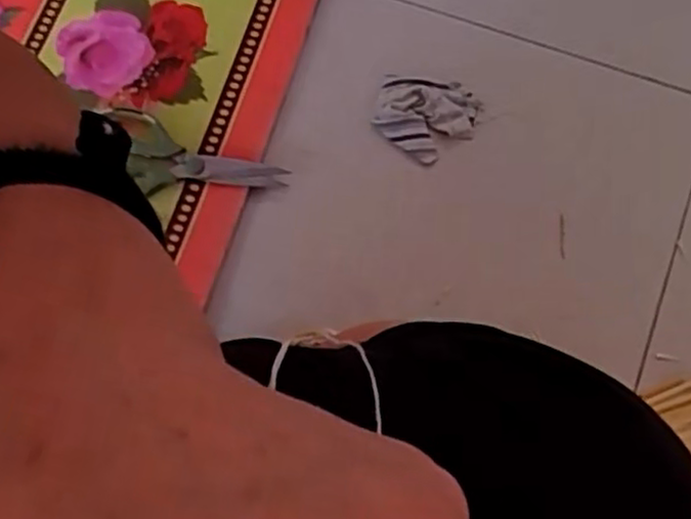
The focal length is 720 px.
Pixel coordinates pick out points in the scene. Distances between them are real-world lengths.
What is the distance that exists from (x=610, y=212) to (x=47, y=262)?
2.025 feet

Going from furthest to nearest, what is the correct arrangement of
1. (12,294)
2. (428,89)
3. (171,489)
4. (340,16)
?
(340,16)
(428,89)
(12,294)
(171,489)

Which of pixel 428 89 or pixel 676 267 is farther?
pixel 428 89

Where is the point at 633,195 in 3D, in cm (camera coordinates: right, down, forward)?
(28.5, -6.4, 69.0)

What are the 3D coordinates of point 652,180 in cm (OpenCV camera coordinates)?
(30.4, -7.8, 68.6)

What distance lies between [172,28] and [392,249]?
0.343 m

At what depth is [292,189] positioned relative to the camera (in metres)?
0.732

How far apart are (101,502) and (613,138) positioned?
2.249ft

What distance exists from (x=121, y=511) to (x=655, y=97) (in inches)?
28.58

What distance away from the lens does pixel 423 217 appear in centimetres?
72.6

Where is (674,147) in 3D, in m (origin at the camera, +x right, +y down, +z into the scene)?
(0.329, -0.112, 0.689)

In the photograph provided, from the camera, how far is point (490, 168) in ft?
2.384

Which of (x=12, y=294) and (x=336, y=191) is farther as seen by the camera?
(x=336, y=191)

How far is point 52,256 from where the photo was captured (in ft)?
0.541

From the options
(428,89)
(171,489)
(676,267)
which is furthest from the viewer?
(428,89)

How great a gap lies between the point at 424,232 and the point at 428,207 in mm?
26

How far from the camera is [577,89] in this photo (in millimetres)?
731

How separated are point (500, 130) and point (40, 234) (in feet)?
2.043

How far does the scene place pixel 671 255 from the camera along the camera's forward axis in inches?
26.49

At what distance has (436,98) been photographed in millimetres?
741

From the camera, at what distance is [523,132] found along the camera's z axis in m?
0.734

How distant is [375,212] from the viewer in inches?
28.76

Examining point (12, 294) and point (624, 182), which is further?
point (624, 182)
